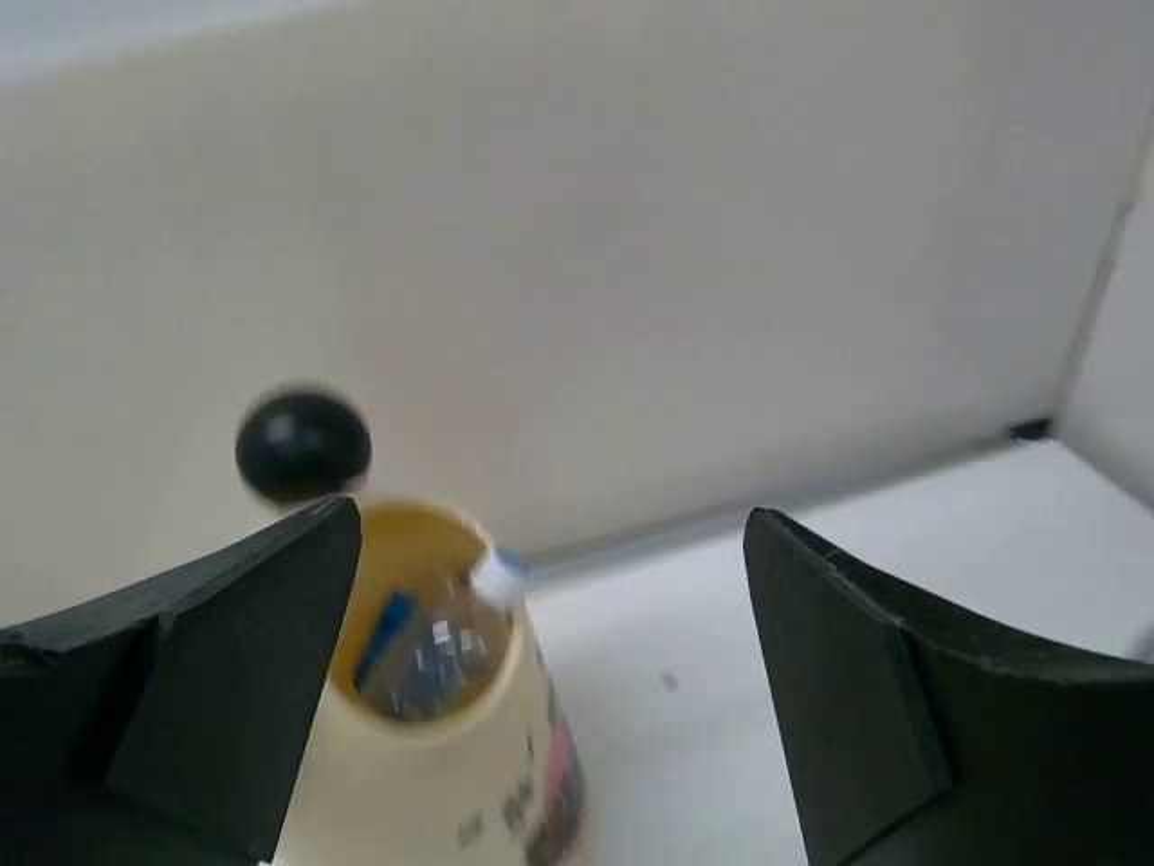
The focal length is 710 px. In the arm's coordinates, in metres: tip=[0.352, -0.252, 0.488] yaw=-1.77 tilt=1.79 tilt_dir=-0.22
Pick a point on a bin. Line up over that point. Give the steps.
Bin: pixel (451, 796)
Spot straight below the gripper: below the image
Offset right in the image ≈ -0.076 m
Offset up in the image ≈ 0.063 m
Image right, in the arm's axes = (cos(yaw), sin(yaw)) = (cos(-1.77), sin(-1.77)) = (-0.198, -0.980)
Image up, in the arm's axes = (-sin(yaw), cos(yaw)) = (0.980, -0.198)
Move = offset right · image right + offset up · image up = -0.076 · (-0.198, -0.980) + 0.063 · (0.980, -0.198) = (0.077, 0.062) m
Target = tip + move = (0.352, -0.252) + (0.077, 0.062) = (0.429, -0.190) m
Length of the move = √(0.077² + 0.062²) = 0.099 m
Lined up before moving (within 0.02 m)? 0.099 ≥ 0.02, so no
